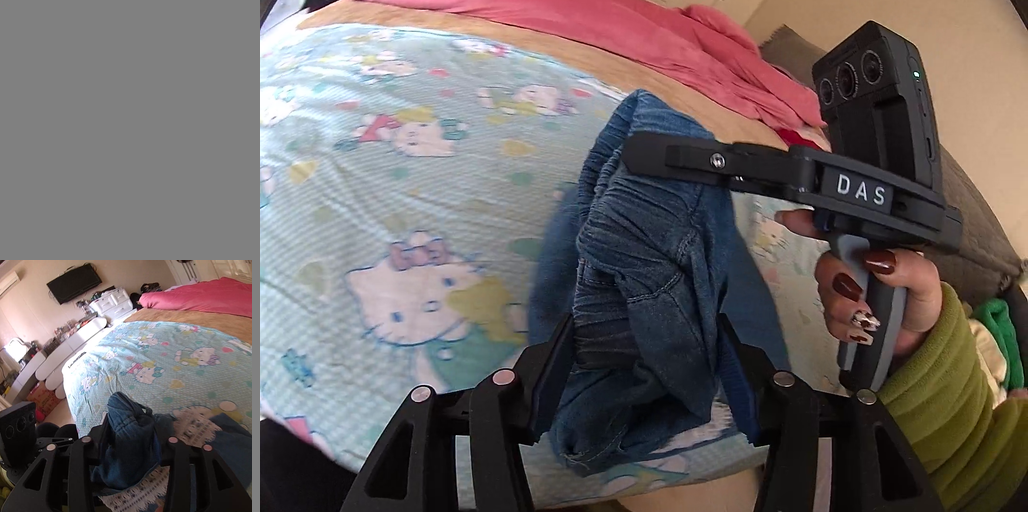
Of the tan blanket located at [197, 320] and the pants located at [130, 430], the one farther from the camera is the tan blanket.
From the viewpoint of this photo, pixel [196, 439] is 130 millimeters away.
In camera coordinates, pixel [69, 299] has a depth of 1266 millimeters.
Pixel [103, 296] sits 1305 millimeters from the camera.
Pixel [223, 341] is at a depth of 246 millimeters.
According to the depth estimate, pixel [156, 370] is 316 millimeters from the camera.
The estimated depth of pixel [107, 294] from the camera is 1307 millimeters.
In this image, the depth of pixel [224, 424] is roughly 126 millimeters.
